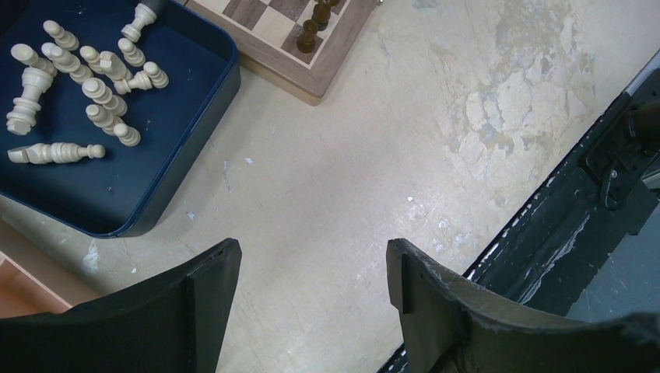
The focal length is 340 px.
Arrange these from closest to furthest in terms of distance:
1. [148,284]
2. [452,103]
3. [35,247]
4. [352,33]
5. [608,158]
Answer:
[148,284], [35,247], [352,33], [452,103], [608,158]

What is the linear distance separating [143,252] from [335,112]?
0.218 meters

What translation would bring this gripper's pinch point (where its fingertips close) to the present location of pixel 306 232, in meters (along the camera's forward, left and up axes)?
(0.170, 0.020, -0.016)

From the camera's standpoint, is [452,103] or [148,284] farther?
[452,103]

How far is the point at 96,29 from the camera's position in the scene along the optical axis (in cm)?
29.4

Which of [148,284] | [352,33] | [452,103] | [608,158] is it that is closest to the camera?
[148,284]

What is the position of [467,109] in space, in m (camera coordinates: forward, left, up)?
(0.373, -0.148, 0.089)

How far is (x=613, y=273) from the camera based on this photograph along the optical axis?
1.250ft

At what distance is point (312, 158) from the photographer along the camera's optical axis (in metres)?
0.327

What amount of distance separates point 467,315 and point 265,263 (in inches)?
10.12

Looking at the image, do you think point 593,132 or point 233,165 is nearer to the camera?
point 233,165

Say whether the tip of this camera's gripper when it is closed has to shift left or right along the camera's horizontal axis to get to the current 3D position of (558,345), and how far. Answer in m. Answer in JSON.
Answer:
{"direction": "right", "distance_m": 0.038}

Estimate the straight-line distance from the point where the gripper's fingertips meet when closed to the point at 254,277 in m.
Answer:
0.176

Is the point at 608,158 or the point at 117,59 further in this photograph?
the point at 608,158

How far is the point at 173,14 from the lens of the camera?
280 millimetres

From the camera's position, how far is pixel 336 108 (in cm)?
33.9

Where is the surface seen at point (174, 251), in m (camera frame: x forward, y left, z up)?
(0.290, 0.140, -0.054)

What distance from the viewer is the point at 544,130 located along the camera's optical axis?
0.394m

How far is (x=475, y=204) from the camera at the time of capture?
36.1 centimetres

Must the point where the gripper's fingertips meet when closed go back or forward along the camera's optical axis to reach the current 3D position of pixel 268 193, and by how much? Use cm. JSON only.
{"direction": "forward", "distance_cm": 16.6}

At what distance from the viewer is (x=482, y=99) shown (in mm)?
379

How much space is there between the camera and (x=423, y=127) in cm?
35.8

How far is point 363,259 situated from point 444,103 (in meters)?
0.191

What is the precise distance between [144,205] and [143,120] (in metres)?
0.096

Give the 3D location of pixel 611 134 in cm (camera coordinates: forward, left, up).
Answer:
(39.9, -33.4, 6.7)

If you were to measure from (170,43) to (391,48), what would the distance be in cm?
22.0

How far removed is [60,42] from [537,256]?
19.68 inches
